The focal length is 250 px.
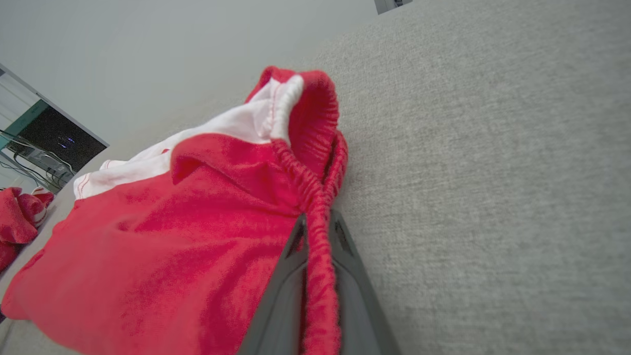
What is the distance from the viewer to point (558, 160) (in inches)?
3.21

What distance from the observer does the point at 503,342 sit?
0.06m

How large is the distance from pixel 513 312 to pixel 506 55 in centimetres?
11.7

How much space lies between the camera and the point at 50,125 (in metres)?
1.05

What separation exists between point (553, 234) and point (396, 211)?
4.5cm

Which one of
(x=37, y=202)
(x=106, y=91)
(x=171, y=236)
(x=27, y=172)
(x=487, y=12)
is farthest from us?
(x=27, y=172)

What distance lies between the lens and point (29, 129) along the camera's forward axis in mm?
961

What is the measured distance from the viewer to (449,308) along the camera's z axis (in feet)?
0.24

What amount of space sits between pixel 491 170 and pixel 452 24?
123 mm

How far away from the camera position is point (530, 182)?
81mm

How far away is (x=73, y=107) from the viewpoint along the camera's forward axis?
26.80 inches

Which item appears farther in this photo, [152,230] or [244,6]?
[244,6]

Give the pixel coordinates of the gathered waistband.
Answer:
(316, 217)

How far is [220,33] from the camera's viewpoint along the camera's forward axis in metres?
0.51

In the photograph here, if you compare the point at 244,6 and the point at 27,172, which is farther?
the point at 27,172

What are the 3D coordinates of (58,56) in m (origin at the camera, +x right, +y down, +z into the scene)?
(-0.606, -0.286, 0.566)

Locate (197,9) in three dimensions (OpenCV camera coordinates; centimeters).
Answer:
(-22.8, -32.5, 47.6)
